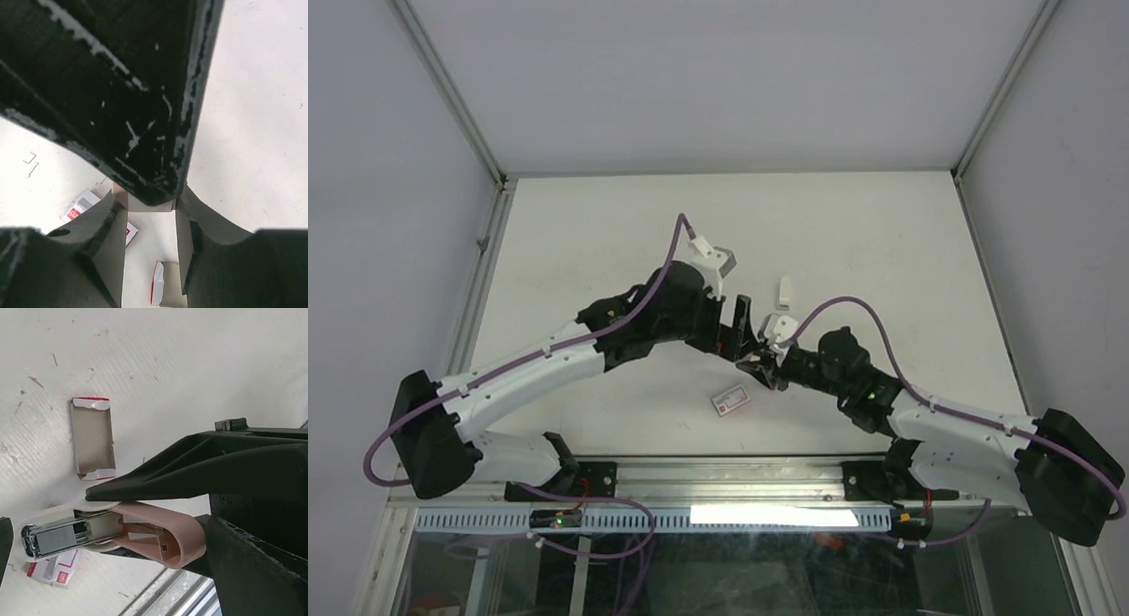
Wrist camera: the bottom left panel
[request] What is the projected distance from the fingertips to the grey-brown open sleeve at 93,437 along the approach direction? I need it in centimeters. A rough figure will do. Answer in JSON.
[reply] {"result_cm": 16}
[request] Estimate the distance between the fingertips and the red-and-white box at 56,569. I need it in centimeters. A rough figure will do. Answer in JSON.
[reply] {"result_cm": 17}
[request] How far from the tips of my gripper is the stapler at 160,540? I need it in centimeters. A rough figure will do. Answer in JSON.
[reply] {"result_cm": 4}
[request] right shift needed to reach the grey-brown open sleeve at 93,437? Answer in JSON.
[reply] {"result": false}
